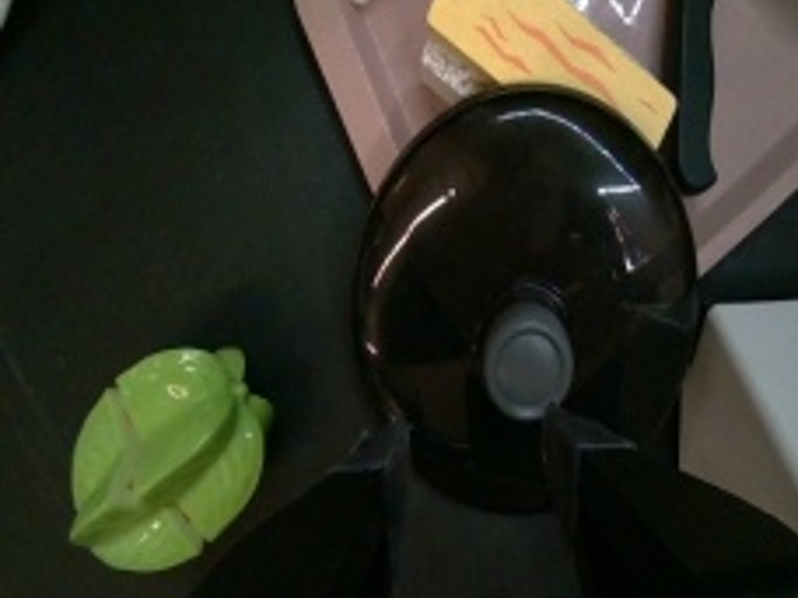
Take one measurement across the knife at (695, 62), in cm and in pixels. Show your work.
Physical size ≈ 1.5 cm
Opposite edges: (666, 62), (711, 63)
Apparent size = sqrt((711 - 666)^2 + (63 - 62)^2) = 45 px
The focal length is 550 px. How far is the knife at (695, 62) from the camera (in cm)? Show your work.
Depth = focal length * physical size / apparent size = 550 * 1.5 / 45 = 18.3 cm
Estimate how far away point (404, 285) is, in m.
0.17
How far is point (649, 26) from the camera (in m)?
0.19
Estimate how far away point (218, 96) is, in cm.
19.7
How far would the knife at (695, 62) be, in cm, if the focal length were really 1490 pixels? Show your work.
Depth = focal length * physical size / apparent size = 1490 * 1.5 / 45 = 49.7 cm
